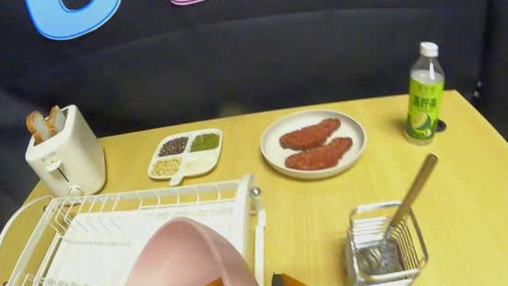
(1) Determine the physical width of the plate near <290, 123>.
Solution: 199mm
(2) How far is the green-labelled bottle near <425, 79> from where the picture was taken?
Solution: 435mm
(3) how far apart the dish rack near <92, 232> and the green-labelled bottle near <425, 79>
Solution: 669mm
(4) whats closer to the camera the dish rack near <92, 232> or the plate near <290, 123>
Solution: the dish rack
